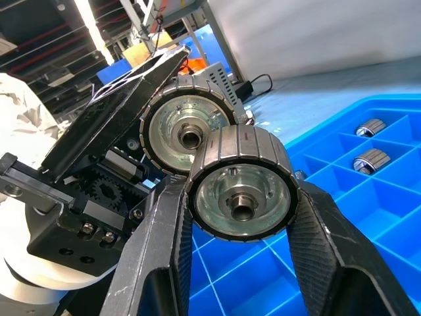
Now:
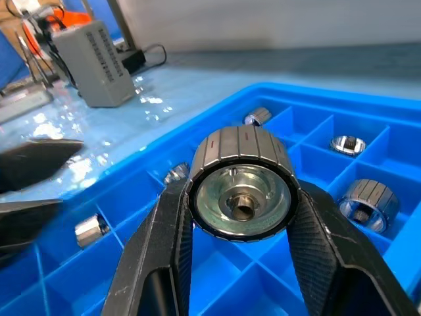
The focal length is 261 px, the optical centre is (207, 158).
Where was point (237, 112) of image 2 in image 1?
[346, 126]
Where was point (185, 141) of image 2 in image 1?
[298, 152]
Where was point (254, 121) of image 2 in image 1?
[367, 132]
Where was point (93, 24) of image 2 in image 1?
[214, 66]
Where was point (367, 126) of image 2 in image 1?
out of view
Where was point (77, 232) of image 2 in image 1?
hidden
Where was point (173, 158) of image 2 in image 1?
hidden
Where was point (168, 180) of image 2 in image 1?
hidden
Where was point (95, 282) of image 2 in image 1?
[229, 257]
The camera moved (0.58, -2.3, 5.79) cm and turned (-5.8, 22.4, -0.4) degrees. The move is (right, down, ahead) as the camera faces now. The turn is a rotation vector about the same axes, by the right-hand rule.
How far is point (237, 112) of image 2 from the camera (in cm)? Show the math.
In image 1: (346, 126)
Lens distortion: small
With the camera's turn undone = (346, 126) rotated by (5.8, -22.4, 0.4) degrees = (234, 104)
Disparity in y = 104 − 112 = -8 px, too small to triangulate
Estimated depth ≈ 31.2 cm
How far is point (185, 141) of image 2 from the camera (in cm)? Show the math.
In image 1: (298, 152)
Lens distortion: small
With the camera's turn undone = (298, 152) rotated by (5.8, -22.4, 0.4) degrees = (193, 126)
Disparity in y = 126 − 141 = -15 px
Pixels from centre = 126 − 158 = -32 px
Depth = (focal length × move down − pixels from centre × move ahead) ÷ disparity = (261 × (-2.3) − (-32) × 5.79) ÷ (-15) = (-600.3 − (-185.28)) ÷ (-15) = -415.02 ÷ (-15) = 27.7 cm
